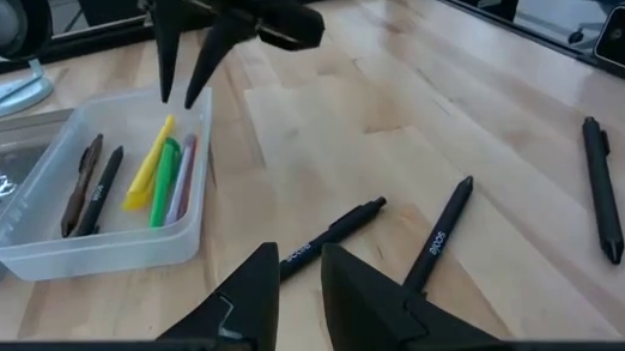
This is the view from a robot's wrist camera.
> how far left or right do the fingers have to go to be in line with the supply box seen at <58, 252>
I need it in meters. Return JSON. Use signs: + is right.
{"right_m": -0.142}
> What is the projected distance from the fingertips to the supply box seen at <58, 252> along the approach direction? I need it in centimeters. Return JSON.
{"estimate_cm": 12.1}
